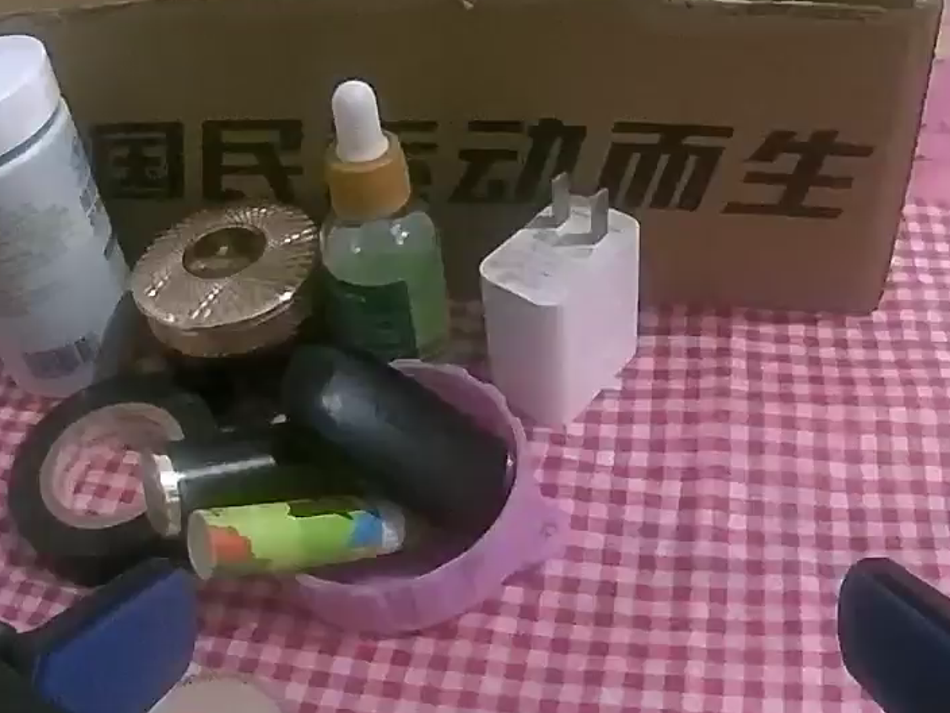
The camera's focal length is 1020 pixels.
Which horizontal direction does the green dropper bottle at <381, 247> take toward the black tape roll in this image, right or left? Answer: left
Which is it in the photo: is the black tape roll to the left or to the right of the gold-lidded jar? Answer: left
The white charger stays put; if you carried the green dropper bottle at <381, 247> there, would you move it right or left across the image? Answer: right
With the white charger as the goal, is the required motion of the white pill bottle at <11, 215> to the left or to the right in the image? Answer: right
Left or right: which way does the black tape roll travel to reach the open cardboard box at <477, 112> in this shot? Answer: right
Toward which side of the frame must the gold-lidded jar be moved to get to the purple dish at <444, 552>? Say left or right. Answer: right
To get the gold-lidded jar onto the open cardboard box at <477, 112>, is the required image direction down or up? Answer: up
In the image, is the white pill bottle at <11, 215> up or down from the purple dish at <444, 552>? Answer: up
